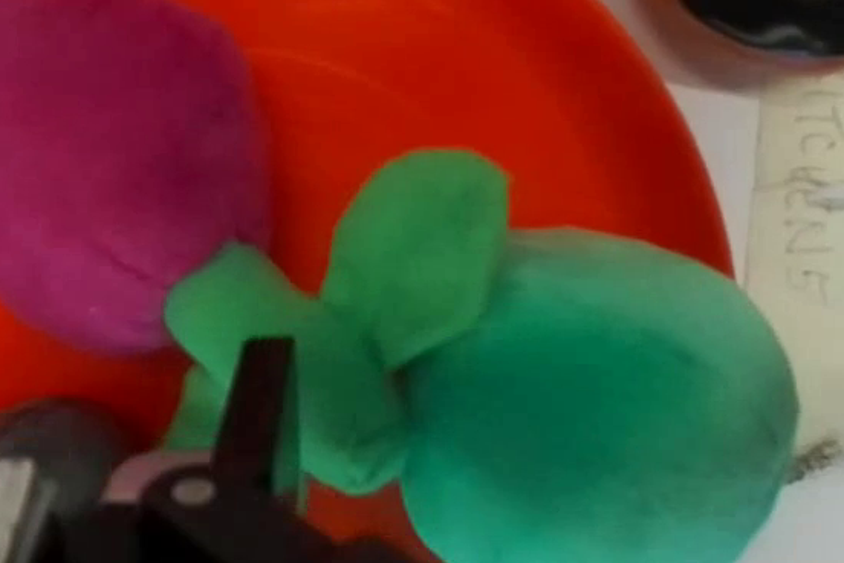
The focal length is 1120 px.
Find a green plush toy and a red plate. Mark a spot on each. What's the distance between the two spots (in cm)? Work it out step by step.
Green plush toy: pixel (545, 374), depth ≈ 16.7 cm
Red plate: pixel (428, 42), depth ≈ 21.5 cm
Offset in the image plane ≈ 6.1 cm
Depth offset = 21.5 − 16.7 = 4.8 cm
Total distance = √(offset in the image plane² + depth offset²) = √(6.1² + 4.8²) = 7.8 cm
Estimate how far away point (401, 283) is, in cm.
17.0
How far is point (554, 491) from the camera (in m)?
0.165
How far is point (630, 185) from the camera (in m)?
0.213
